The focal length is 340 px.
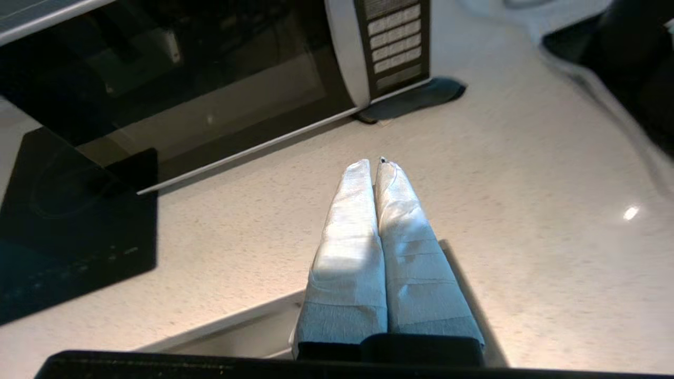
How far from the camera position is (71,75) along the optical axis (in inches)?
13.82

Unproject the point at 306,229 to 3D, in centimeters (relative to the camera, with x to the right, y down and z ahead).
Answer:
(-4.3, 5.5, 46.3)

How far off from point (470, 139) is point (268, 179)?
0.980 ft

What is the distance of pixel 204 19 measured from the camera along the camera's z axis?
346mm

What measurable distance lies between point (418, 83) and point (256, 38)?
0.24m

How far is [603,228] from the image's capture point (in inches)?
15.08

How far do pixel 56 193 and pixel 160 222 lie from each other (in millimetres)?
251

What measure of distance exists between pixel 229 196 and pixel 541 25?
56.9cm

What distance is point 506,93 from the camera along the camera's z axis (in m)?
0.50

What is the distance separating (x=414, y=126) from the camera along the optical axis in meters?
0.51

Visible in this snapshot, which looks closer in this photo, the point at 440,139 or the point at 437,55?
the point at 440,139

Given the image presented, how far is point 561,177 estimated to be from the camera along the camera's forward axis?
16.64 inches

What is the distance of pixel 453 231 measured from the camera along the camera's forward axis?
41.8cm

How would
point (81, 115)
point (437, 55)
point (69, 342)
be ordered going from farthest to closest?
point (437, 55), point (69, 342), point (81, 115)

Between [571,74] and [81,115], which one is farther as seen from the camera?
[571,74]

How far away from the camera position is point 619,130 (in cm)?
43.4

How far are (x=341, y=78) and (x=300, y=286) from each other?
0.28 meters

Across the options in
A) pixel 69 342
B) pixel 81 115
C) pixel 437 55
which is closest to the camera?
pixel 81 115

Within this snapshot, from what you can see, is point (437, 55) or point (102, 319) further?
point (437, 55)

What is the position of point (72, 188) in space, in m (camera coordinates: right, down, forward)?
(-0.474, 0.000, 0.603)

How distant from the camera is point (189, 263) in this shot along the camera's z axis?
47.5 cm

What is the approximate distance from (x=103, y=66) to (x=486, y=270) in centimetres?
47.3

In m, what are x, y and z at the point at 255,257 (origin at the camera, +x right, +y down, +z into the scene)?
(-0.110, 0.093, 0.458)
